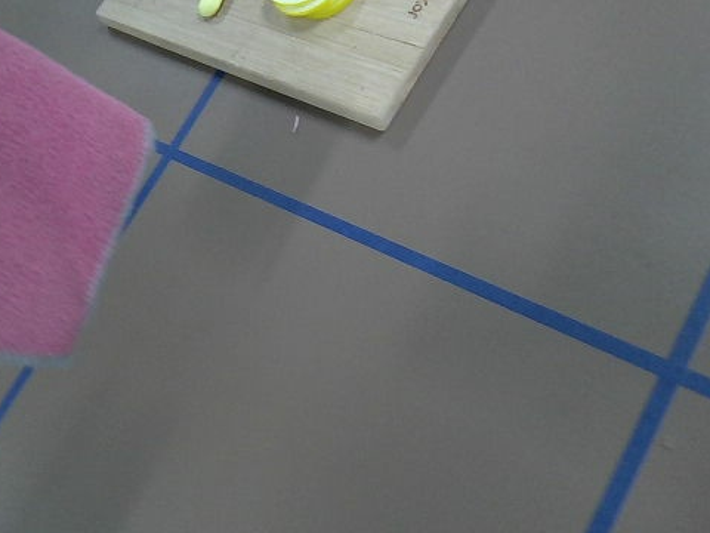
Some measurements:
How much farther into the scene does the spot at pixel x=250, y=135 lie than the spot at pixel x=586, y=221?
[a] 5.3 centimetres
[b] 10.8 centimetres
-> [b]
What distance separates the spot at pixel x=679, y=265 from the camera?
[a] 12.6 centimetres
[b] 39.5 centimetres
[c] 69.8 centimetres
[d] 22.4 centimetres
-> [b]
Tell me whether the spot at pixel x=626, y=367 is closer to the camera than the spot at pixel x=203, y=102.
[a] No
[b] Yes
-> [b]
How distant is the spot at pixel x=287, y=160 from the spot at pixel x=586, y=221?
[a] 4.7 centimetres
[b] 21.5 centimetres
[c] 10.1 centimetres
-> [b]
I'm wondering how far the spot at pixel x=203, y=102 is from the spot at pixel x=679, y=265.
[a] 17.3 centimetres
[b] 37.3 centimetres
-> [b]
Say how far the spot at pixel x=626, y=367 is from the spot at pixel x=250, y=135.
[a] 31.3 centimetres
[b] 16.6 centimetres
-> [a]
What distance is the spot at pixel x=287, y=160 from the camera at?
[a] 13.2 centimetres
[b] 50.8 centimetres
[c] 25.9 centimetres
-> [b]
